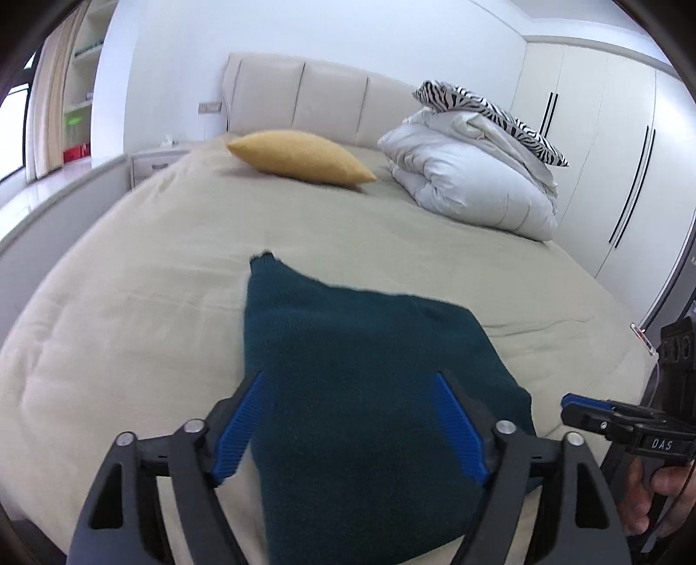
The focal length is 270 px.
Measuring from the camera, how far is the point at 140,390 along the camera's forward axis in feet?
0.49

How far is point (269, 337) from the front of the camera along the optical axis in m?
0.19

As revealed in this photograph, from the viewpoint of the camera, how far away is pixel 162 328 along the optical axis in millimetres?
199

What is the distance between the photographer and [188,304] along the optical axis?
0.23 meters

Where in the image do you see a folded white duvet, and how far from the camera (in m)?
(474, 191), 0.615 m

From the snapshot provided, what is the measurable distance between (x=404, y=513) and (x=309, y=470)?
2.48 inches

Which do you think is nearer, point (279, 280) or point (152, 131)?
point (279, 280)

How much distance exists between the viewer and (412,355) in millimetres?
220

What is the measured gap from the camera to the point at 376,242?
0.44 metres

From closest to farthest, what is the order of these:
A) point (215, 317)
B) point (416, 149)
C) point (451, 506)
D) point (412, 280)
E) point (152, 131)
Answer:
point (451, 506), point (215, 317), point (412, 280), point (416, 149), point (152, 131)

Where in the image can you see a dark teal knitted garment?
(361, 383)

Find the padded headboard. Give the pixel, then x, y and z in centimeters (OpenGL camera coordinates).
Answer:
(305,100), at (-26.9, 123.4, -131.0)

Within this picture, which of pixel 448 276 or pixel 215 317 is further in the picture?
pixel 448 276

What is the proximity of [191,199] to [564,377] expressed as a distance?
0.70 metres

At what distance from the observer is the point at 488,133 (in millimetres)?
596

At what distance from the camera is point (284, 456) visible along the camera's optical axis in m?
0.13

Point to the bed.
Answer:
[131, 304]

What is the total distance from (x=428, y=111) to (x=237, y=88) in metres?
1.27

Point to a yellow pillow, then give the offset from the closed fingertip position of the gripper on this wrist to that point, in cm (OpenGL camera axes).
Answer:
(300, 157), offset (-12.0, 39.4, -47.1)

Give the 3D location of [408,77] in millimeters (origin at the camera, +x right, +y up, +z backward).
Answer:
(431, 1586, -1382)

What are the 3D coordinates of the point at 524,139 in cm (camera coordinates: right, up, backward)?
(55.9, 50.5, -59.4)

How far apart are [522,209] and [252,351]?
838 mm

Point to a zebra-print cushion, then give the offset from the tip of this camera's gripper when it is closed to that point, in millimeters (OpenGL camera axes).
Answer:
(487, 109), offset (412, 594, -428)
